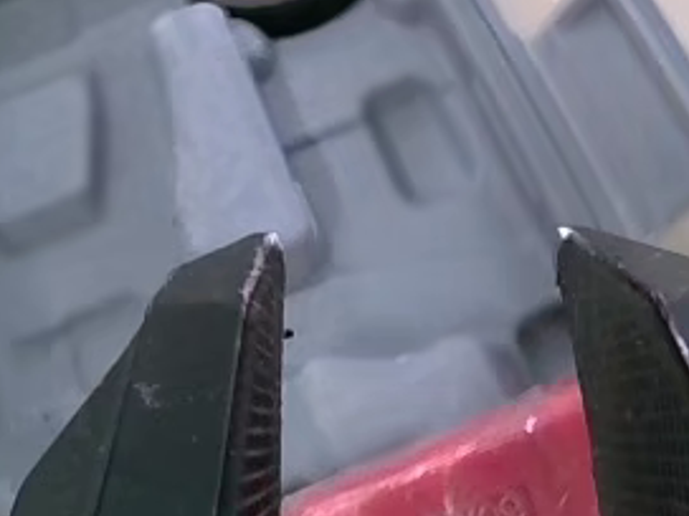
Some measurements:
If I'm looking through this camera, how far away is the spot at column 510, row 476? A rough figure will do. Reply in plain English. 13 cm, roughly.
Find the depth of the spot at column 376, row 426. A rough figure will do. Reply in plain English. I'd estimate 14 cm.
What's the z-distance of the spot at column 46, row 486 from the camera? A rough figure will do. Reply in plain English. Estimated at 6 cm.
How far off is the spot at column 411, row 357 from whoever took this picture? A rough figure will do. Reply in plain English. Maybe 15 cm.
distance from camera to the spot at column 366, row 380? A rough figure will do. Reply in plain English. Approximately 15 cm.
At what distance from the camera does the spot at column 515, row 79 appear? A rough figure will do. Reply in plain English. Depth: 16 cm.
